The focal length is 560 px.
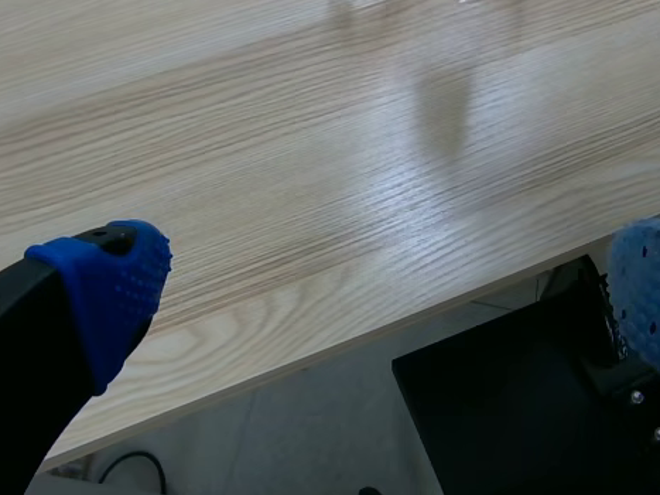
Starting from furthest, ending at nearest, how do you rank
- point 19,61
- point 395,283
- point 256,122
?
point 19,61 > point 256,122 > point 395,283

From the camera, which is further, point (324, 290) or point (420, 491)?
point (420, 491)

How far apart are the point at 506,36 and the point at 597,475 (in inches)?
12.77

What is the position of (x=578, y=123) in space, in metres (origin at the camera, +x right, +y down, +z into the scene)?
(0.134, -0.067, 0.292)

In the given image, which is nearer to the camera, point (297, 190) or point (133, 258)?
point (133, 258)

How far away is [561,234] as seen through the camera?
0.266 metres

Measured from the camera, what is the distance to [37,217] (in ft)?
0.984

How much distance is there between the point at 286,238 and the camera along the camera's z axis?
0.279 meters

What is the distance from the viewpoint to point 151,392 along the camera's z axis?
0.253 metres

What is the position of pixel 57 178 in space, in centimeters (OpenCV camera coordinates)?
(-15.1, -3.8, 30.9)

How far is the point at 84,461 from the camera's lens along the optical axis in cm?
89.5

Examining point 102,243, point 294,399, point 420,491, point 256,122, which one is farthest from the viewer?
point 294,399

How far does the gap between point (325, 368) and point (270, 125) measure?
0.662 meters

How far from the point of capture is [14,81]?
0.346 metres

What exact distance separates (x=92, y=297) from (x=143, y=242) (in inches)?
0.57

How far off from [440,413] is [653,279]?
0.387 m

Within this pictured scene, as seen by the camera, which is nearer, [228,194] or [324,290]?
[324,290]

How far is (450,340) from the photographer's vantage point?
47.6 cm

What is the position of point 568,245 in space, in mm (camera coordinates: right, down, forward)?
(114, -1, 263)

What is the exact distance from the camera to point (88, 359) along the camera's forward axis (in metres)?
0.092

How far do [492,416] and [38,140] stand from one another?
37.9 cm

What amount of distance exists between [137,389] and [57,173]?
5.39 inches

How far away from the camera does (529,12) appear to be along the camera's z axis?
331 mm
